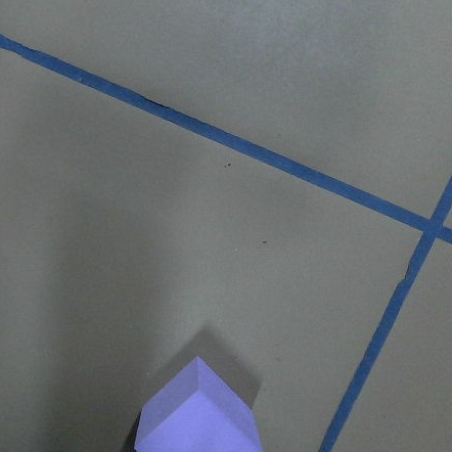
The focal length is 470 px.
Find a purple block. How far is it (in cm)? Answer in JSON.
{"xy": [197, 415], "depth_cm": 30.6}
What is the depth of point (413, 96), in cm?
34.6
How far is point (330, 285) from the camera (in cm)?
35.6
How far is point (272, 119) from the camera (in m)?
0.352
